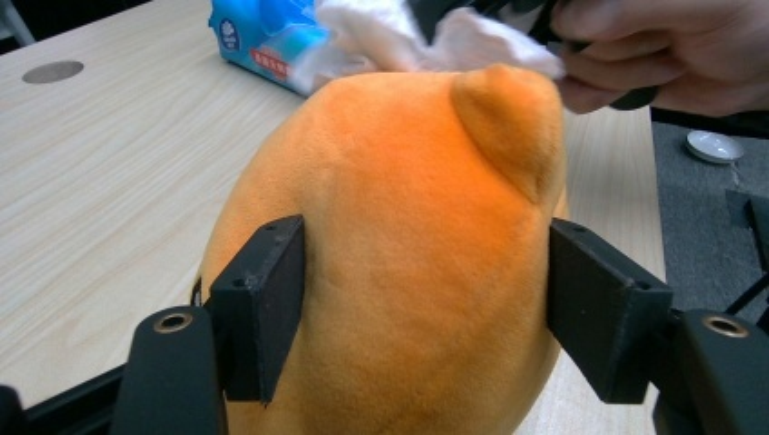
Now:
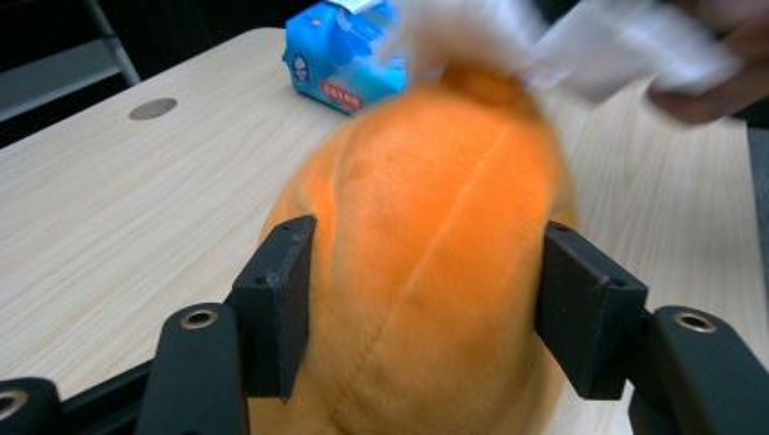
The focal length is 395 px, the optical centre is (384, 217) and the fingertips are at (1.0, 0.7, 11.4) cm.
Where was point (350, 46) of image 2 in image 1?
[283, 11]
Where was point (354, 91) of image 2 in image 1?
[288, 60]
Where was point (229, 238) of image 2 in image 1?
[149, 211]
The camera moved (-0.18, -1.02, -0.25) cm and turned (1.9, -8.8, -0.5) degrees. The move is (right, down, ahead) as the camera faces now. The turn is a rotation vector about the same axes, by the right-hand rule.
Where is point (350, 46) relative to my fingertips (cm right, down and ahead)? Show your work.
Same point in image 1: (283, 11)
Lens distortion: small
With the camera's turn undone = (283, 11) rotated by (-1.9, 8.8, 0.5) degrees = (348, 32)
Shift in y = 32 − 46 = -14 px
Pixels from centre = 32 − 217 = -185 px
Depth = (focal length × move down − pixels from centre × move ahead) ÷ shift = (395 × (-1.02) − (-185) × (-0.25)) ÷ (-14) = (-402.9 − 46.25) ÷ (-14) = -449.15 ÷ (-14) = 32.1 cm
Right of the camera ≈ -2.7 cm
Down from the camera ≈ -14.1 cm
From the fingertips = (right, down, depth) − fingertips = (-2.7, -14.1, 32.1) − (1.0, 0.7, 11.4) = (-3.7, -14.8, 20.7) cm
Between the fingers? no
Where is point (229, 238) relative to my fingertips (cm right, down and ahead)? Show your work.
Same point in image 1: (149, 211)
Lens distortion: small
With the camera's turn undone = (149, 211) rotated by (-1.9, 8.8, 0.5) degrees = (225, 222)
Shift in y = 222 − 238 = -16 px
Pixels from centre = 222 − 217 = 5 px
Depth = (focal length × move down − pixels from centre × move ahead) ÷ shift = (395 × (-1.02) − 5 × (-0.25)) ÷ (-16) = (-402.9 − (-1.25)) ÷ (-16) = -401.65 ÷ (-16) = 25.1 cm
Right of the camera = (x − centre x) × depth ÷ focal length = (229 − 384) × 25.1 ÷ 395 = -9.8 cm
Down from the camera = (y − centre y) × depth ÷ focal length = (238 − 217) × 25.1 ÷ 395 = 1.3 cm
From the fingertips = (right, down, depth) − fingertips = (-9.8, 1.3, 25.1) − (1.0, 0.7, 11.4) = (-10.8, 0.6, 13.7) cm
Between the fingers? no
